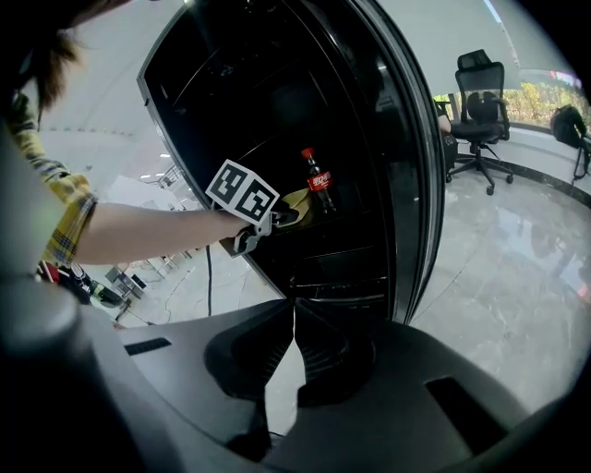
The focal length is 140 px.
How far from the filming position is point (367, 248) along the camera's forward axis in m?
0.425

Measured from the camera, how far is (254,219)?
21.3cm

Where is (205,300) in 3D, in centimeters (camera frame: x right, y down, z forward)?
(-75.1, 54.2, 97.4)

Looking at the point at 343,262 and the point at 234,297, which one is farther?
the point at 234,297

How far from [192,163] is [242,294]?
2.769 ft

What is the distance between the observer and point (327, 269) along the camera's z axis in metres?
0.497

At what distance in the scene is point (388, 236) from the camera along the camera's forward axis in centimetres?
19.9

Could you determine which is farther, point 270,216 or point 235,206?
point 270,216

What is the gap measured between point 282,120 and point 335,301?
63.7 cm

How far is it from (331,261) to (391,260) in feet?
0.901

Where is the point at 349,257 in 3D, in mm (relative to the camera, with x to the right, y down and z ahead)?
(180, 77, 461)

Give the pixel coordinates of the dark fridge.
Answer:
(278, 84)

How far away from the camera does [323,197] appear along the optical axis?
1.004ft

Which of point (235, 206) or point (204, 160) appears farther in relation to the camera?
point (204, 160)

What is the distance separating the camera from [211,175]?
0.913 ft

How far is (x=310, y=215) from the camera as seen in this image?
0.354 m

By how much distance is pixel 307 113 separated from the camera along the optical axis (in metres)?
0.341

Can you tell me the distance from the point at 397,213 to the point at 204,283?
1.564 m
